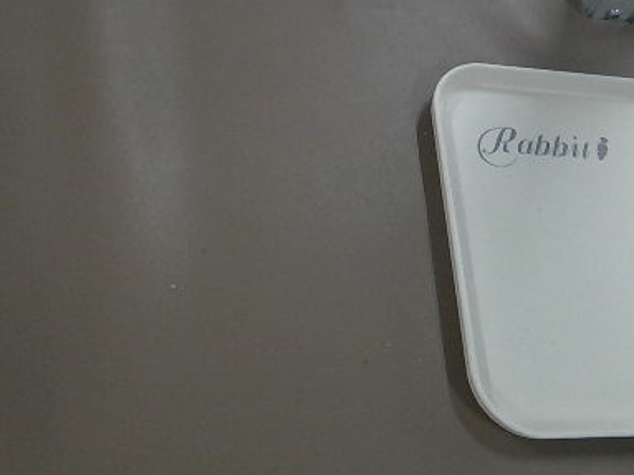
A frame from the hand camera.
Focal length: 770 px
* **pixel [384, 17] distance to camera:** 18.6 in
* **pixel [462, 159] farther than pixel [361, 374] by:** 2.6 in
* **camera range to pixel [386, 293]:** 15.5 in
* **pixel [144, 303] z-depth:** 14.4 in
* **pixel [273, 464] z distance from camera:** 13.6 in
